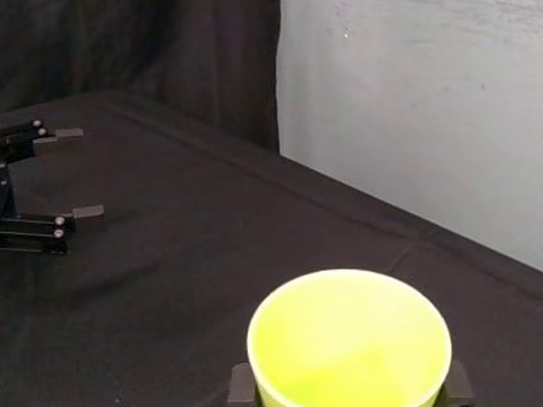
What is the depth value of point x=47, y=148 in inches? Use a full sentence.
The depth of point x=47, y=148 is 15.4 inches.

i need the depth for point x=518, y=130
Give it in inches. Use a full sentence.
Point x=518, y=130 has a depth from the camera of 25.8 inches.

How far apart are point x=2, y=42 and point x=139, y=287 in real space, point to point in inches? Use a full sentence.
Between point x=2, y=42 and point x=139, y=287, the distance is 18.7 inches.

